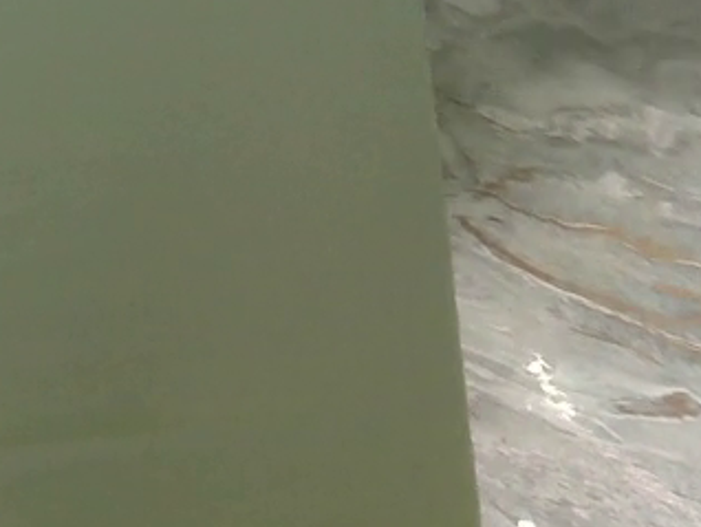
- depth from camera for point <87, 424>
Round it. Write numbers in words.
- six centimetres
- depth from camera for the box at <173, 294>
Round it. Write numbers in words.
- six centimetres
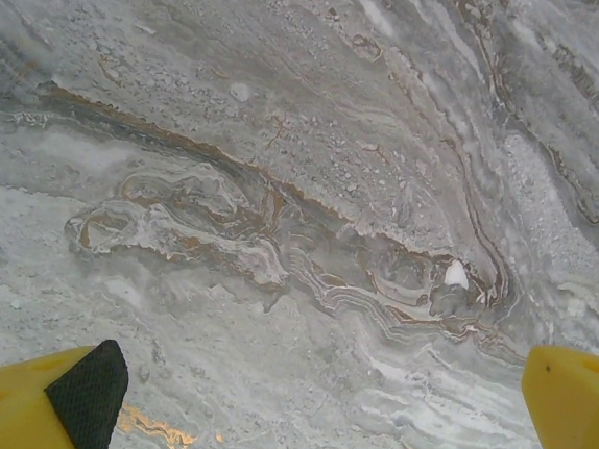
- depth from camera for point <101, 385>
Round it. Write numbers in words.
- nine centimetres
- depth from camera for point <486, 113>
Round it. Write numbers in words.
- thirty centimetres
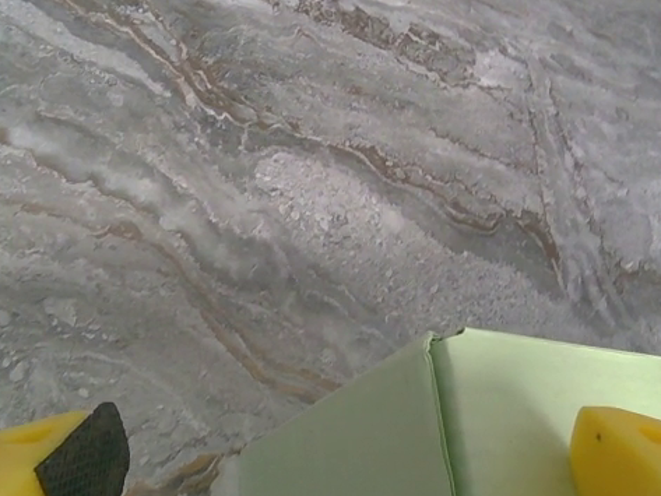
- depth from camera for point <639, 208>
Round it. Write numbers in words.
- thirty-five centimetres
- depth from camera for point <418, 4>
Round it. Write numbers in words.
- thirty-four centimetres
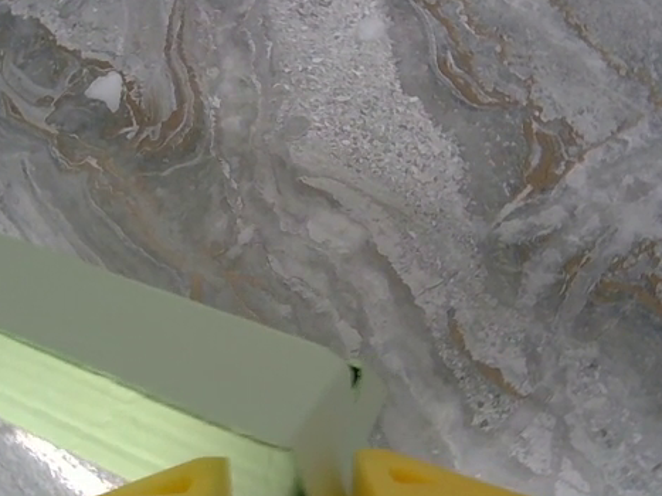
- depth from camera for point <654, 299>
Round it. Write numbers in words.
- twenty centimetres
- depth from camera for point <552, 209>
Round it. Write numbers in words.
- twenty-two centimetres
